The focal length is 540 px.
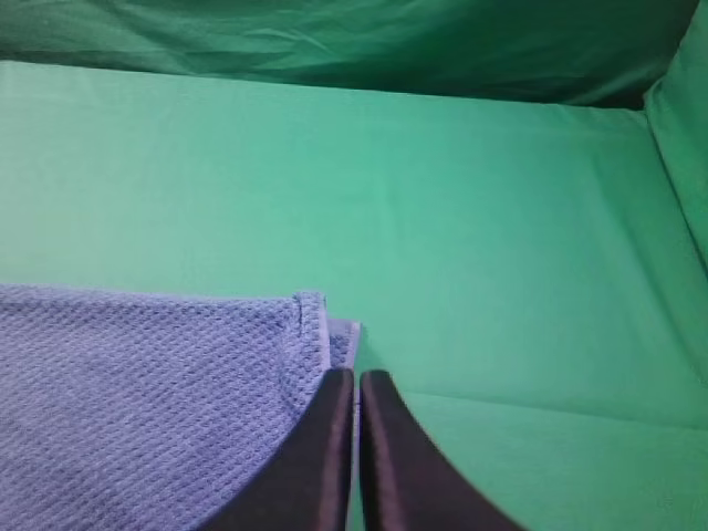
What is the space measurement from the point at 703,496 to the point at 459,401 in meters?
0.180

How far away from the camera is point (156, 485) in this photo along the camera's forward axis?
0.373 m

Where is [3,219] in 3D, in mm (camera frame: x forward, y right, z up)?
(545, -347, 32)

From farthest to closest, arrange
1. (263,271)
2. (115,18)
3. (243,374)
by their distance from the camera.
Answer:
(115,18)
(263,271)
(243,374)

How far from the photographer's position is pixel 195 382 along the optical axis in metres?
0.413

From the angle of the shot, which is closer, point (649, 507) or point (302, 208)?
point (649, 507)

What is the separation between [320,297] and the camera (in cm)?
44.5

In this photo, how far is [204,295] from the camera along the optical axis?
0.490 meters

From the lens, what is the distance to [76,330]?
448 mm

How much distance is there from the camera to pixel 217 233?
529 millimetres

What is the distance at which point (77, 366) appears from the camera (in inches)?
16.84

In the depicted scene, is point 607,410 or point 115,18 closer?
point 607,410

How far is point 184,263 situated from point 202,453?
0.616 feet

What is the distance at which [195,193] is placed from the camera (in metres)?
0.558

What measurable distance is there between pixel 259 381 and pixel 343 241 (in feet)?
0.532

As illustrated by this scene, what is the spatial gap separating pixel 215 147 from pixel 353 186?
161 millimetres

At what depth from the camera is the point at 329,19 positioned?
61.1 centimetres

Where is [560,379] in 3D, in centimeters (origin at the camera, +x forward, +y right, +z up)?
(44.1, 16.6, -10.4)

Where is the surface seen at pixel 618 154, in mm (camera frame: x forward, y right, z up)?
(576, 278, 102)

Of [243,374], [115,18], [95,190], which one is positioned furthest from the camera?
[115,18]

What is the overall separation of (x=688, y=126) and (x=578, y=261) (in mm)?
184

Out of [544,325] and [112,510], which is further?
[544,325]

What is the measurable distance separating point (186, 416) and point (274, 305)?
0.105 meters
